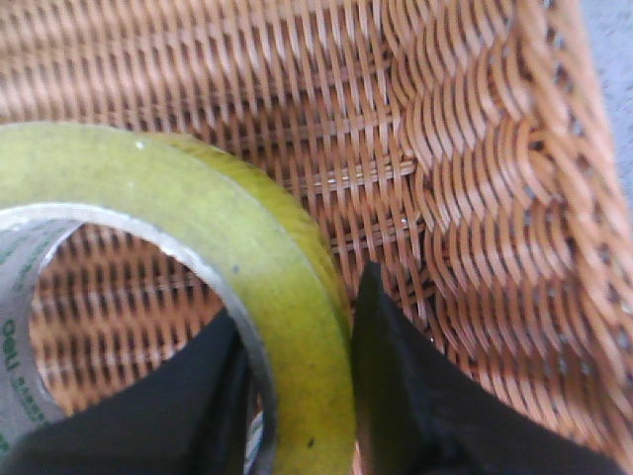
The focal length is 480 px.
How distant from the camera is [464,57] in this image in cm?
14.9

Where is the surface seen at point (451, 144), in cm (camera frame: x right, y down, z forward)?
(4.4, -2.3, 15.9)

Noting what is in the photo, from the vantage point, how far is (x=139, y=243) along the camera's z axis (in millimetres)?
176

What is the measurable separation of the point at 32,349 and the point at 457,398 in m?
0.127

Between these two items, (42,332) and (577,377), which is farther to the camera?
(42,332)

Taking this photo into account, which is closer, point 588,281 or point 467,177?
point 588,281

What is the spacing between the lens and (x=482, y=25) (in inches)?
5.55

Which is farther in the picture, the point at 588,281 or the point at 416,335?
the point at 588,281

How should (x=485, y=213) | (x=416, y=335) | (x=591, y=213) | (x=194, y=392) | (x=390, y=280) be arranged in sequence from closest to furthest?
(x=194, y=392) < (x=416, y=335) < (x=591, y=213) < (x=485, y=213) < (x=390, y=280)

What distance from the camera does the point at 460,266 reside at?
16.0cm

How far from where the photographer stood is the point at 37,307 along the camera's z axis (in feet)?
0.582

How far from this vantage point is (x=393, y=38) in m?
0.175

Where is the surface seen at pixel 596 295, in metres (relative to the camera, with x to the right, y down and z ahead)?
(0.069, 0.020, 0.121)

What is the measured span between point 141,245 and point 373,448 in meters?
0.117

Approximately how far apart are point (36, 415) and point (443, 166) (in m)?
0.144

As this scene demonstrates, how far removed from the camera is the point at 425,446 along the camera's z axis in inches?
2.50

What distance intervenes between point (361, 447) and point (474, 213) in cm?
8.1

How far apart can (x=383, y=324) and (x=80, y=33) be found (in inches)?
6.33

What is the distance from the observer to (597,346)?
124mm

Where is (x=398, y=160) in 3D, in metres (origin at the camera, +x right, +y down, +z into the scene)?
(0.029, -0.020, 0.174)

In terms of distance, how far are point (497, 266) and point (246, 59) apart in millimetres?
113

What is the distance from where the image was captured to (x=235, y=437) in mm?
88

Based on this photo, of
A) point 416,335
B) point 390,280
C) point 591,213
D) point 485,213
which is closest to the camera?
point 416,335
